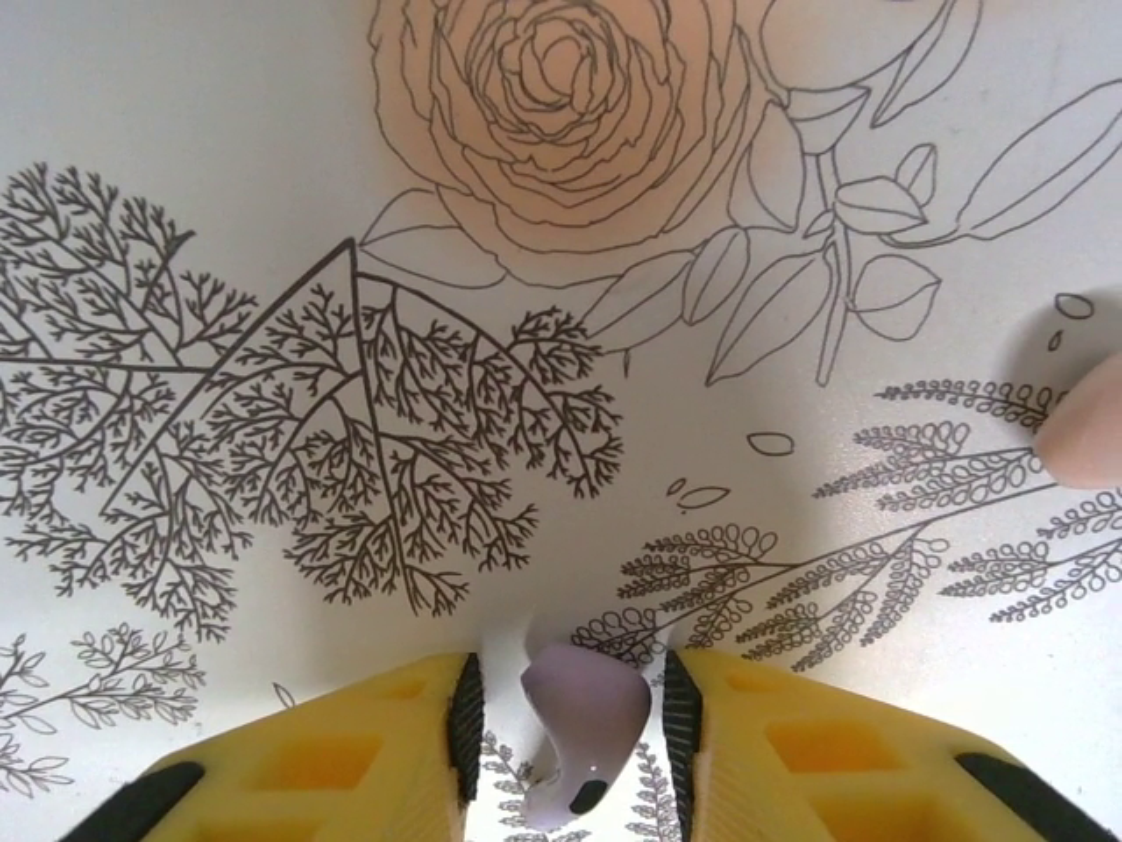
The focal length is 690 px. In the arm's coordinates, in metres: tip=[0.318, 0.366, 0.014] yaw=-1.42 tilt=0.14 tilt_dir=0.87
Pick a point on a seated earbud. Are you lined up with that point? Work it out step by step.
Seated earbud: pixel (589, 700)
Where the gripper would land: (574, 681)
Gap right in the picture ≈ 0.002 m
Gap up in the picture ≈ 0.002 m
Picture right, in the arm's axes = (cos(yaw), sin(yaw)) = (cos(-1.42), sin(-1.42)) = (0.150, -0.989)
Picture up, in the arm's axes = (-sin(yaw), cos(yaw)) = (0.989, 0.150)
Move = gap right × picture right + gap up × picture up = 0.002 × (0.150, -0.989) + 0.002 × (0.989, 0.150) = (0.002, -0.002) m
New position = tip + move = (0.318, 0.366) + (0.002, -0.002) = (0.320, 0.364) m
Distance to move = √(0.002² + (-0.002)²) = 0.003 m
Lined up (within 0.02 m)? 0.003 < 0.02, so yes
